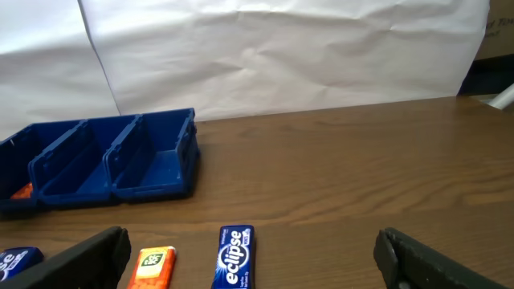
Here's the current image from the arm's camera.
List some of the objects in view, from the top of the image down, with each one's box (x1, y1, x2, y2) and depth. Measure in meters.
blue plastic bin: [105, 108, 199, 201], 0.496 m
blue plastic bin: [29, 116, 137, 206], 0.410 m
blue plastic bin: [0, 120, 79, 211], 0.431 m
blue eclipse gum pack: [211, 225, 255, 289], 0.266 m
orange tic tac box: [128, 246, 176, 289], 0.267 m

